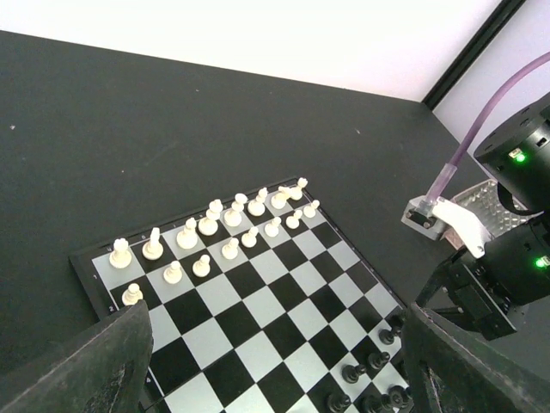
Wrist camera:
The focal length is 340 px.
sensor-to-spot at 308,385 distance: 286 millimeters
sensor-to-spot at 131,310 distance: 86 millimeters
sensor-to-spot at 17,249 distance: 284 millimeters
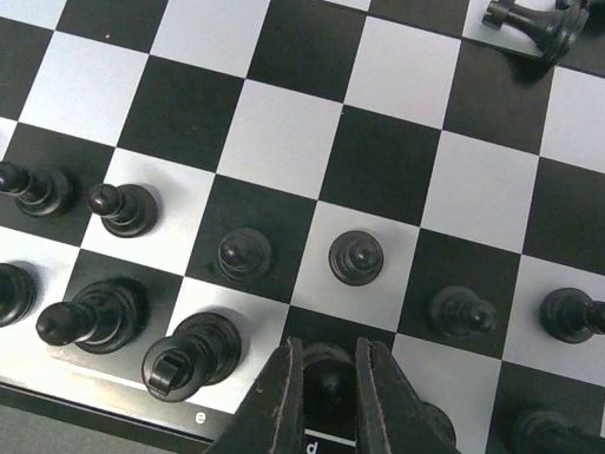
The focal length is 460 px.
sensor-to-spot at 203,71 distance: 143 millimeters
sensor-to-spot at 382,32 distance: 145 millimeters
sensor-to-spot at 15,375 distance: 130 millimeters
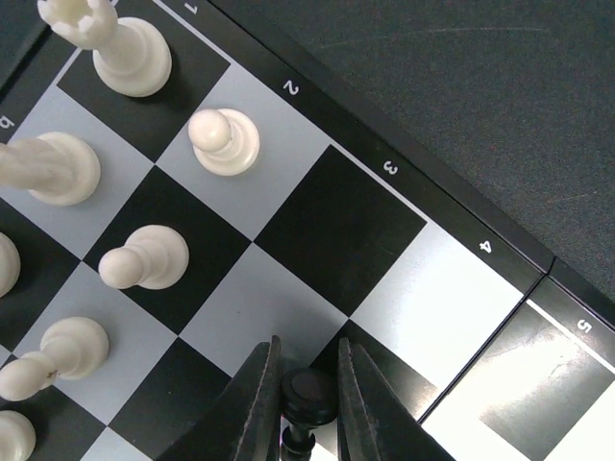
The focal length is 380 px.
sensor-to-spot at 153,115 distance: 94 millimeters
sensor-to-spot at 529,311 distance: 96 millimeters
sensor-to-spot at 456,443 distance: 98 millimeters
